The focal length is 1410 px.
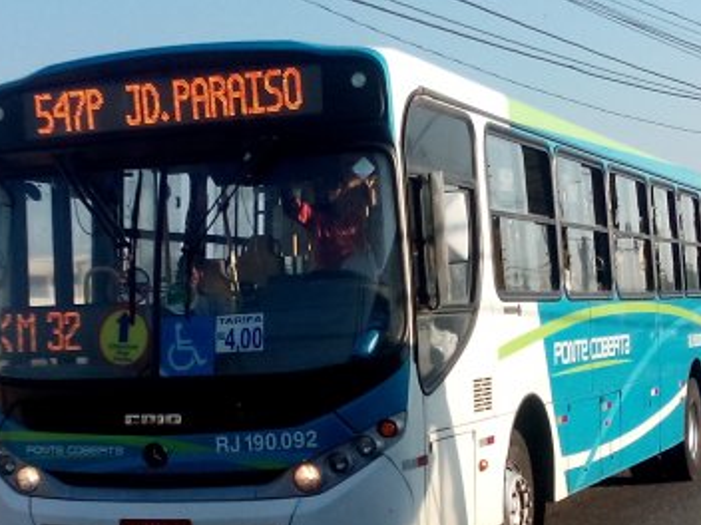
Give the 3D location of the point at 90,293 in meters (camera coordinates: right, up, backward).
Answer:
(-1.41, -0.17, -7.64)

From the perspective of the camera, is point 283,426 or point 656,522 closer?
point 283,426

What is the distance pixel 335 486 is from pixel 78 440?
4.78 ft

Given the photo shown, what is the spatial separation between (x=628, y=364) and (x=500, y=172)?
3.20 metres

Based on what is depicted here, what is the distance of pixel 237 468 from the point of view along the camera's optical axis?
724cm

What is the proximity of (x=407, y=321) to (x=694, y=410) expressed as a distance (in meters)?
7.81

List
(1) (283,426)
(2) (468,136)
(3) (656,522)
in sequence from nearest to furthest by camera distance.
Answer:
1. (1) (283,426)
2. (2) (468,136)
3. (3) (656,522)

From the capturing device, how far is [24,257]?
25.7 ft

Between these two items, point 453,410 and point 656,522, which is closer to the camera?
point 453,410

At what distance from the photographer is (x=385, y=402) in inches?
285

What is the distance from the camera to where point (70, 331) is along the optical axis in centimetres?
766

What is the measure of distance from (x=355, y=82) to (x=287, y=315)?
4.18ft

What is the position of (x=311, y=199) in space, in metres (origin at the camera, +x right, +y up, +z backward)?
(-0.20, 0.33, -7.41)

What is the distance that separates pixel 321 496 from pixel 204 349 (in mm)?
986

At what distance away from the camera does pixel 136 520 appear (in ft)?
24.1

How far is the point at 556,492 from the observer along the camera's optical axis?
31.0ft

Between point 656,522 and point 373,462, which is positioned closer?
point 373,462

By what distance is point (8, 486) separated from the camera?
7783mm

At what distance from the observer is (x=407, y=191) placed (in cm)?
743

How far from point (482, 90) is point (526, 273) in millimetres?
1234

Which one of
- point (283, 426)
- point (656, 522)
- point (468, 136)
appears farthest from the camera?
point (656, 522)

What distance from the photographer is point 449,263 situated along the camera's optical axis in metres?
7.89

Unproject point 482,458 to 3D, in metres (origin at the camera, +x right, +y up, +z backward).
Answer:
(0.77, -1.15, -8.23)
